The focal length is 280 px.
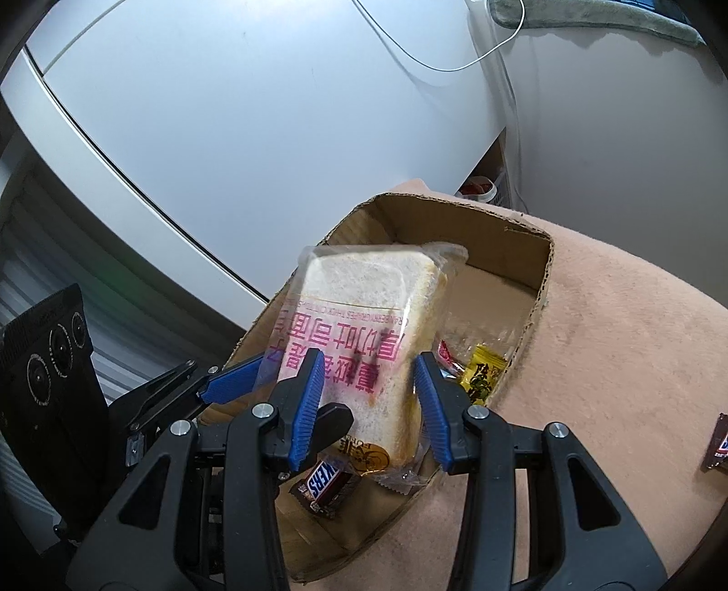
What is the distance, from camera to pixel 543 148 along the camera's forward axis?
19.45 inches

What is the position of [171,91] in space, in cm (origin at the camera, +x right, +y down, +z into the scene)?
(-16.7, -17.0, 15.0)

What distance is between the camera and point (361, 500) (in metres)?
0.153

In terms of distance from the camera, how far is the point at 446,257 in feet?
0.433

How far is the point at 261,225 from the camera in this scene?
0.875ft

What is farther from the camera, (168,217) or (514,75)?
(514,75)

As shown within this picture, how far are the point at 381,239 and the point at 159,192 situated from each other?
0.704 feet

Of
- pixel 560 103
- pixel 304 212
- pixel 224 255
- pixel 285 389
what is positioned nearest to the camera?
pixel 285 389

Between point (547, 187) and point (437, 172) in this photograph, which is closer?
point (437, 172)

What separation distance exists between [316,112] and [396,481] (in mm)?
333

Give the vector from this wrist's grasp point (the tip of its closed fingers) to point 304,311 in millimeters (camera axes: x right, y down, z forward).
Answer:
(-33, -25, 14)

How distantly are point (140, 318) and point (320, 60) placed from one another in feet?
1.345

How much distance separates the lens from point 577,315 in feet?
0.522

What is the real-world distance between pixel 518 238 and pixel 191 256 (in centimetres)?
26.7

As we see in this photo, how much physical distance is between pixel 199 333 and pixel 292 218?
9.98 inches

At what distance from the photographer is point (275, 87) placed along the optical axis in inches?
8.34

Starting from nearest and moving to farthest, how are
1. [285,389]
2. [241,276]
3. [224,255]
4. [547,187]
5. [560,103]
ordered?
1. [285,389]
2. [224,255]
3. [241,276]
4. [560,103]
5. [547,187]

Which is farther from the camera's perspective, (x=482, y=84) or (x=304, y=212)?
(x=482, y=84)

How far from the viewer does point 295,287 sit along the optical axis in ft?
0.497

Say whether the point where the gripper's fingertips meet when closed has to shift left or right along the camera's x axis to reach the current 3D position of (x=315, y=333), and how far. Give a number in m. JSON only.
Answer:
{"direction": "left", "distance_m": 0.026}

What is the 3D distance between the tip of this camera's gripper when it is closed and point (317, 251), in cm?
7.0

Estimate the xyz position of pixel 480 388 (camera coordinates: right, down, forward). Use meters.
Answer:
(0.068, 0.059, 0.150)

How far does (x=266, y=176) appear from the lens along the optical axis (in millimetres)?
249

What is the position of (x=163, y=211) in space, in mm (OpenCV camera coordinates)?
(-179, -69, 193)

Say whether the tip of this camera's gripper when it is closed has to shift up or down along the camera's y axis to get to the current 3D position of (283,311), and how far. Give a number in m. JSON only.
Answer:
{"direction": "up", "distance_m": 0.024}

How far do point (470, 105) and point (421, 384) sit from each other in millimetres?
514

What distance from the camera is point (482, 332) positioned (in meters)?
0.188
